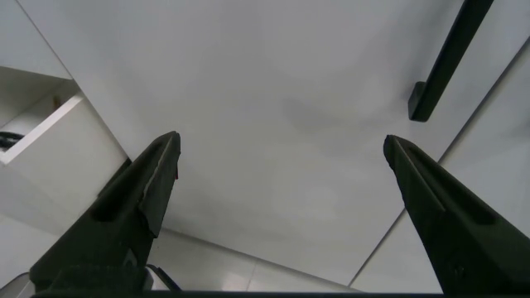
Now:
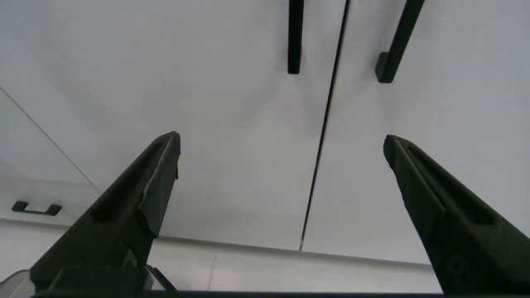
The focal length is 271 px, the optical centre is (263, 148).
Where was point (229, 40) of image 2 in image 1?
[335, 67]
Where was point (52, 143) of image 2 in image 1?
[123, 140]
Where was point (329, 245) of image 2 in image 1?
[381, 288]
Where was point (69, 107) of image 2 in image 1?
[149, 111]
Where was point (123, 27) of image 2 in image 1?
[223, 43]
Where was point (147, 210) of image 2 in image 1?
on the gripper
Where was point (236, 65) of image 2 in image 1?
[334, 94]
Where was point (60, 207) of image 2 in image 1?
hidden
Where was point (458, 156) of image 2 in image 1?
out of view
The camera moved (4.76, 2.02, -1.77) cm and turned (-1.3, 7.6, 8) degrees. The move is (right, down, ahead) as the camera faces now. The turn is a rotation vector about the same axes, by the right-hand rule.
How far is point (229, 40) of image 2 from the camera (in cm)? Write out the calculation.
Same point in image 1: (335, 67)
Lens distortion: small
With the camera's turn undone = (335, 67) rotated by (1.3, -7.6, -8) degrees = (286, 56)
Parallax in x = 286 - 229 = 57 px
Pixels from centre = 286 - 263 = 23 px
Depth = (focal length * move right - pixels from centre * move ahead) / parallax = (271 * 4.76 - 23 * (-1.77)) / 57 = (1289.96 - (-40.71)) / 57 = 1330.67 / 57 = 23.3 cm
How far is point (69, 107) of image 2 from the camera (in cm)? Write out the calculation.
Same point in image 1: (149, 111)
Lens distortion: small
With the camera's turn undone = (149, 111) rotated by (1.3, -7.6, -8) degrees = (99, 122)
Parallax in x = 99 - 69 = 30 px
Pixels from centre = 99 - 263 = -164 px
Depth = (focal length * move right - pixels from centre * move ahead) / parallax = (271 * 4.76 - (-164) * (-1.77)) / 30 = (1289.96 - 290.28) / 30 = 999.68 / 30 = 33.3 cm
